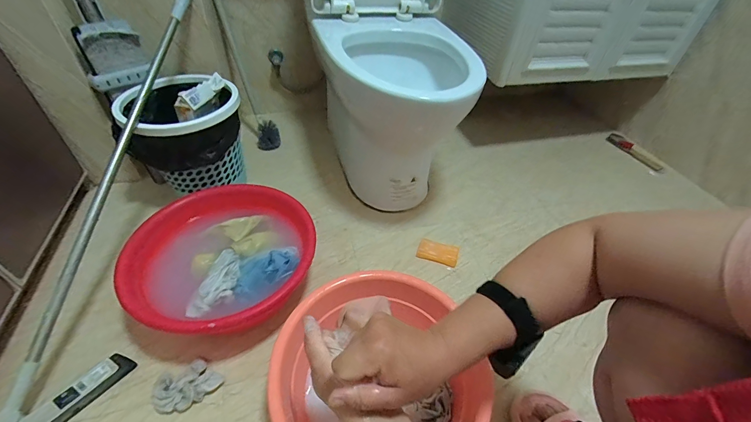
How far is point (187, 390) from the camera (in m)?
0.572
